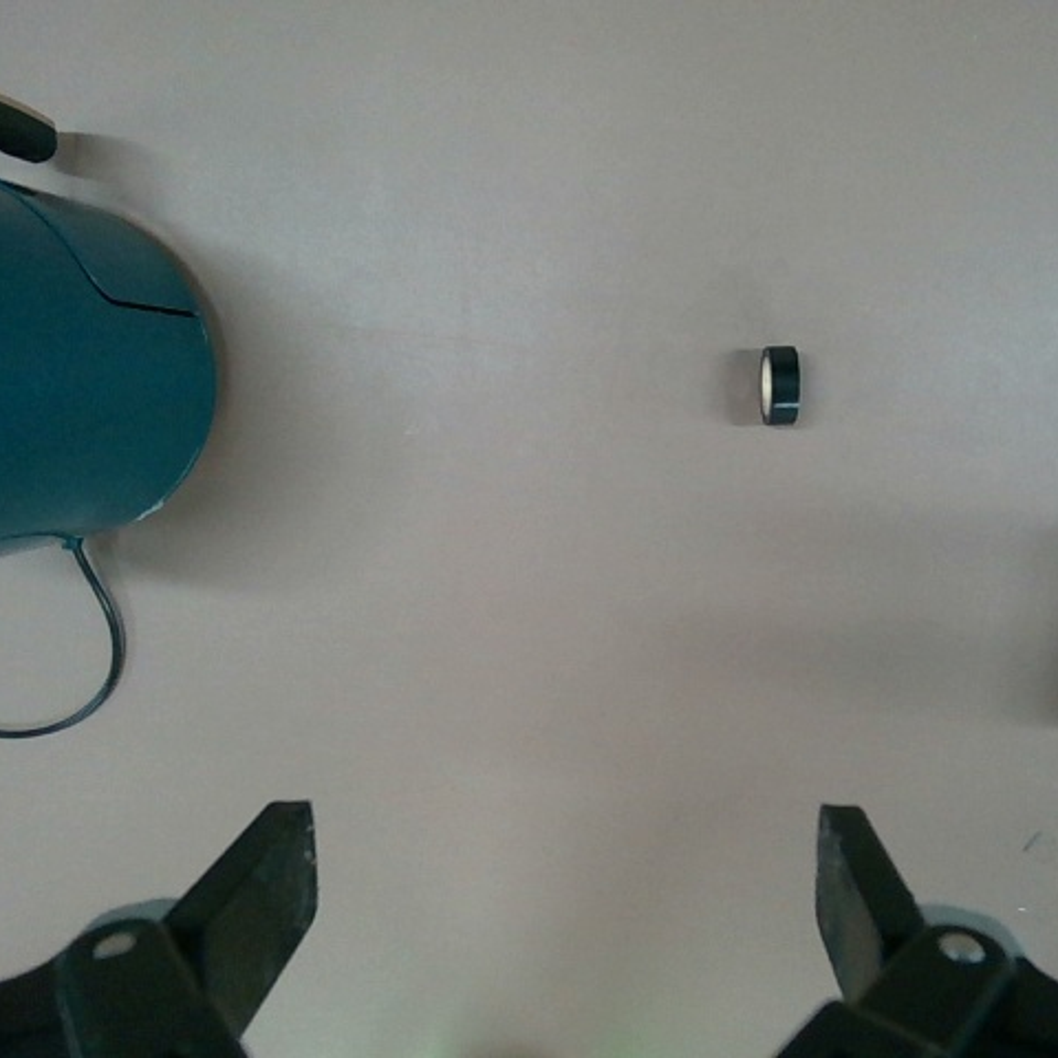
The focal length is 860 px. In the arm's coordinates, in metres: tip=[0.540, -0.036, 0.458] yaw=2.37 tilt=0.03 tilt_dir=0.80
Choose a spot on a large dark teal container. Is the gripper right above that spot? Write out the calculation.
Large dark teal container: at (62, 380)
Where the gripper would land: (606, 546)
Offset right in the image: about -0.274 m
Offset up in the image: about 0.114 m
Image right, in the arm's axes = (cos(yaw), sin(yaw)) = (cos(2.37), sin(2.37)) = (-0.717, 0.697)
Image up, in the arm's axes = (-sin(yaw), cos(yaw)) = (-0.697, -0.717)
Move = offset right * image right + offset up * image up = -0.274 * (-0.717, 0.697) + 0.114 * (-0.697, -0.717) = (0.117, -0.273) m
Target = tip + move = (0.540, -0.036) + (0.117, -0.273) = (0.657, -0.309) m
Distance to move = sqrt(0.117^2 + (-0.273)^2) = 0.297 m
Lined up (within 0.02 m)? 0.297 >= 0.02, so no
